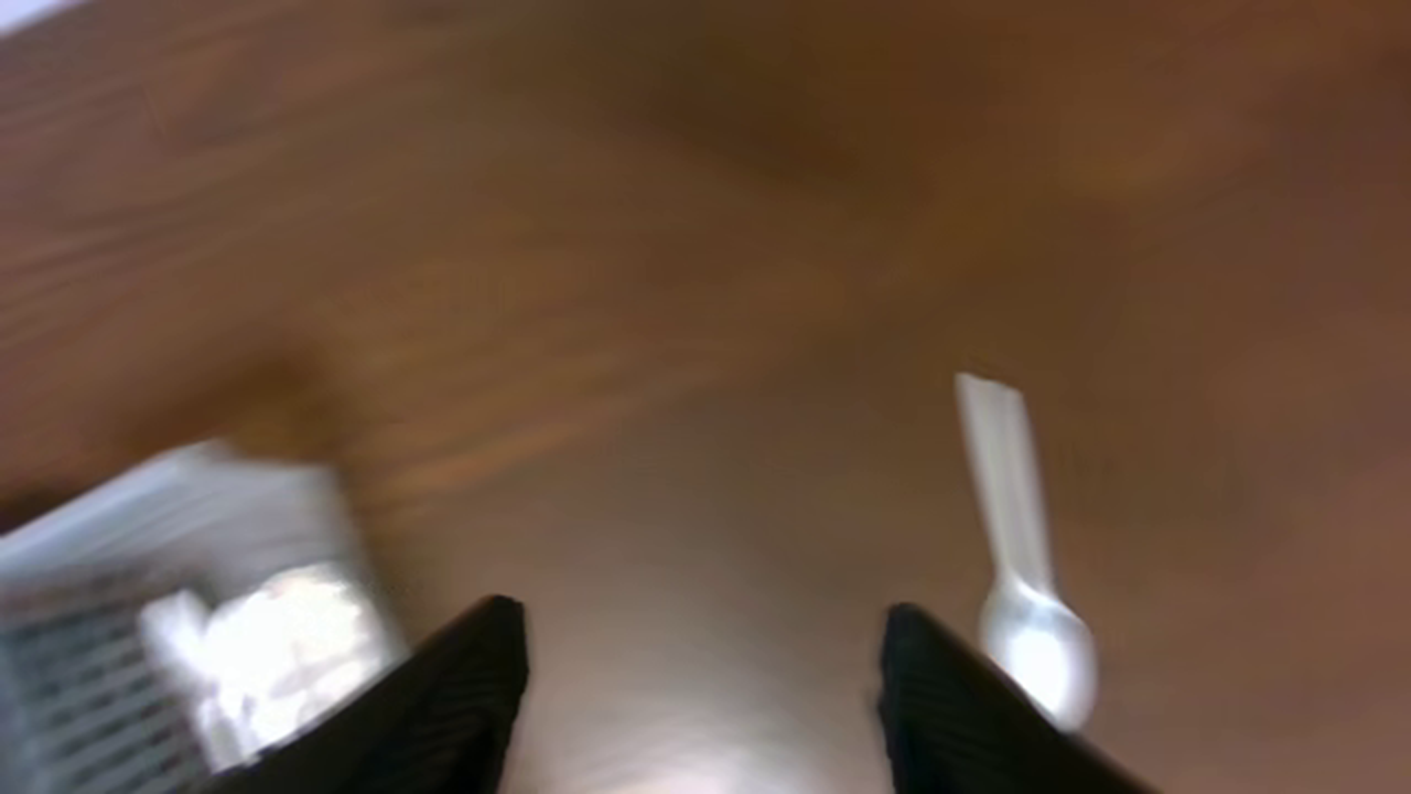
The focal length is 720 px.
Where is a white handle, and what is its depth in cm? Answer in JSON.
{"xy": [993, 404], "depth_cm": 36.2}
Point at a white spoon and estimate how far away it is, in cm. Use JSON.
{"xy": [1037, 638], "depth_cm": 35.2}
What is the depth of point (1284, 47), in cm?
36.5
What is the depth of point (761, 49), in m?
0.381
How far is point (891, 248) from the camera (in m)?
0.370
